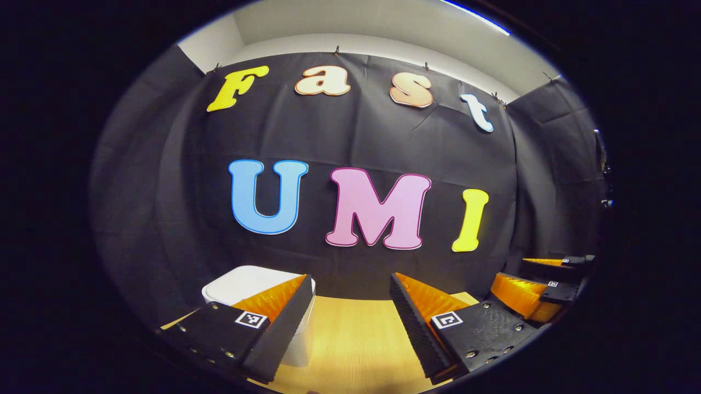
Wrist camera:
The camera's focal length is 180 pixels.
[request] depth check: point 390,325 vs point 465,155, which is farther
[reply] point 465,155
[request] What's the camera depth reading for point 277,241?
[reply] 62.1 cm
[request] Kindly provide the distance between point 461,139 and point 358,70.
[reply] 57.7 cm
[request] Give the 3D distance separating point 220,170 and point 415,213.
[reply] 81.7 cm
